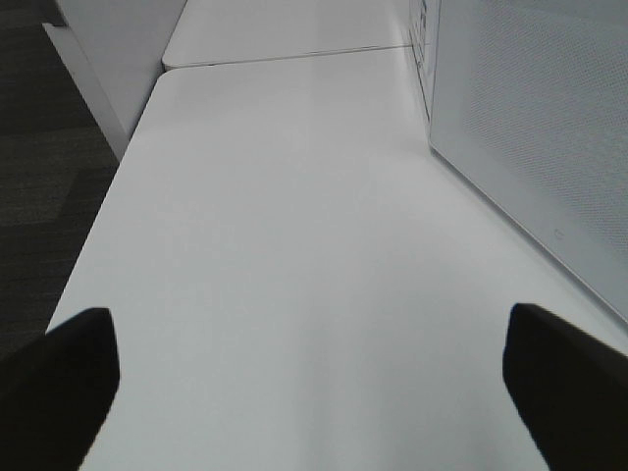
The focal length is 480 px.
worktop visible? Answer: Yes.
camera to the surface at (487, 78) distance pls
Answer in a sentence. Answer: Measured from the camera, the surface at (487, 78) is 16.0 inches away.
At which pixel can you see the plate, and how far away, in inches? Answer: I'd need a view that shows the plate, and this one doesn't.
